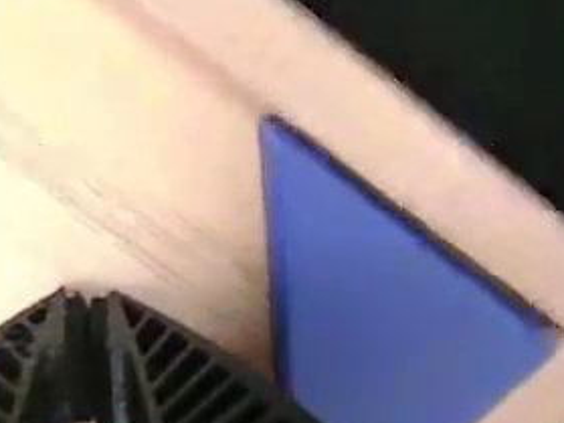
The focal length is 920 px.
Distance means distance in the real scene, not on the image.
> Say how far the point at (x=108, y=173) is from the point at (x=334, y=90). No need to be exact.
3 centimetres
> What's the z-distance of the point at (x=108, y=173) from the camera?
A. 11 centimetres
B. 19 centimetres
A. 11 centimetres
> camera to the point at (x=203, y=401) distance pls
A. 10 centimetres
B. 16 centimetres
A. 10 centimetres
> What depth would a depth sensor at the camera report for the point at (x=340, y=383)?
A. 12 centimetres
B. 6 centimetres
A. 12 centimetres
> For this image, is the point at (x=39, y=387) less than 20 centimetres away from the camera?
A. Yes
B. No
A. Yes
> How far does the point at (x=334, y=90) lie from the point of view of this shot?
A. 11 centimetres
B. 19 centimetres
A. 11 centimetres
